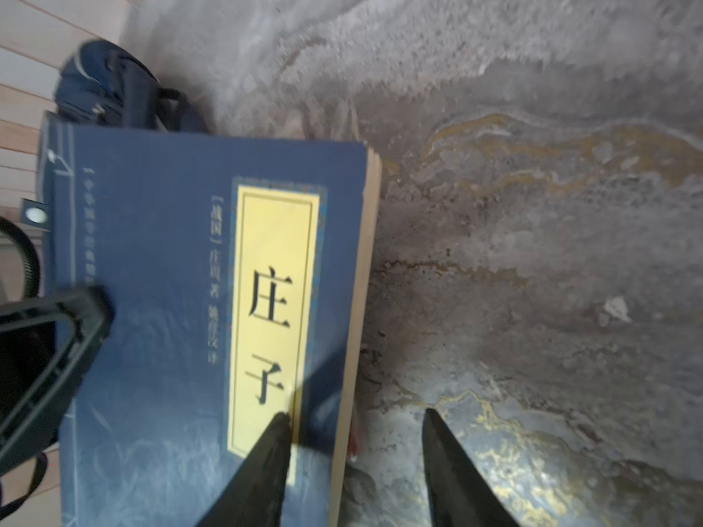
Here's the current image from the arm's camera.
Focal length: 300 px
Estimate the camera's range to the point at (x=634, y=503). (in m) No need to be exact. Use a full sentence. The estimated depth of the point at (x=634, y=503) from the camera is 0.08m.
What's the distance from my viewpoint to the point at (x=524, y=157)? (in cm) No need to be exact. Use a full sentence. The estimated depth of the point at (x=524, y=157) from the camera is 10cm.
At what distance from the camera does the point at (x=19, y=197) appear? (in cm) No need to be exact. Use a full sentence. The point at (x=19, y=197) is at a depth of 62cm.
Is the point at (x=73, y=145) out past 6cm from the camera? Yes
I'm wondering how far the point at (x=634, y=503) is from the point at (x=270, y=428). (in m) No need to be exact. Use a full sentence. The segment joining the point at (x=270, y=428) and the point at (x=634, y=503) has a length of 0.11m.
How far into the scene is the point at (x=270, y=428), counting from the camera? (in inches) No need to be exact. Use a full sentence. Seen from the camera, the point at (x=270, y=428) lies at a depth of 3in.
